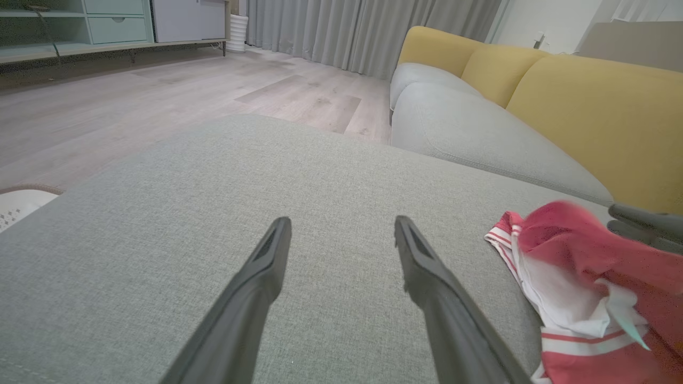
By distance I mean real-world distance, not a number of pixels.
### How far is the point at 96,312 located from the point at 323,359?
0.156 m

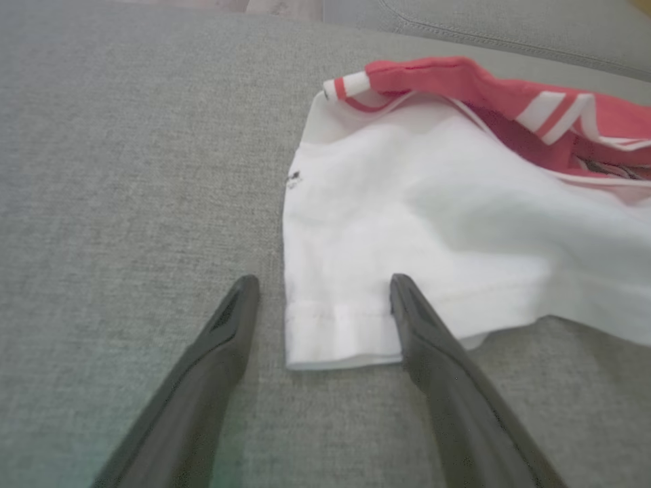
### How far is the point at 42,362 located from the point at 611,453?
0.153 m

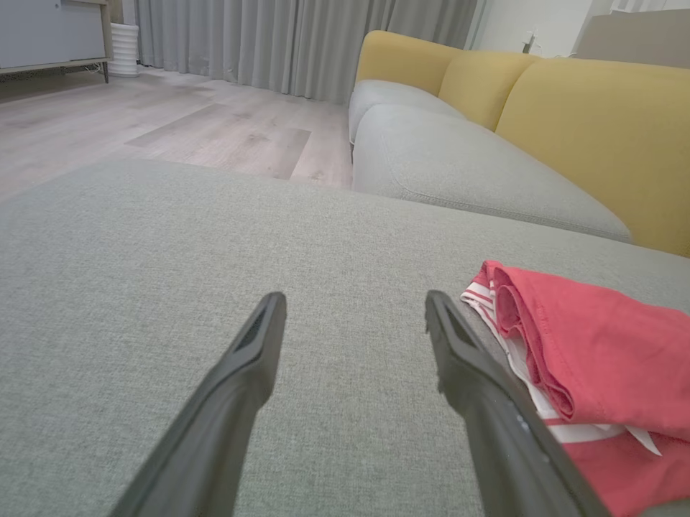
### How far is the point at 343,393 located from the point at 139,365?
0.115 m

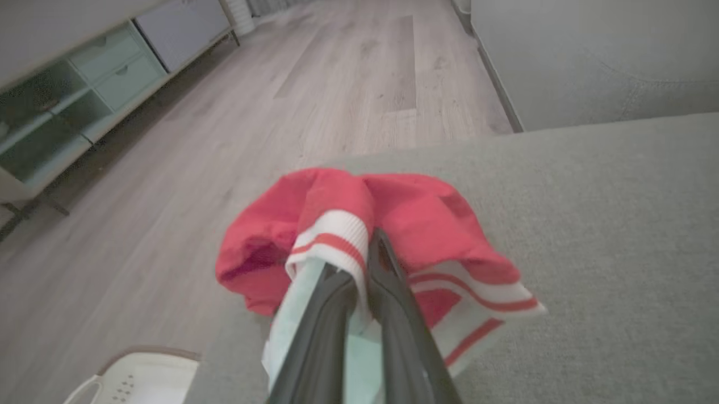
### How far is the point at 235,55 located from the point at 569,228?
2.656 m

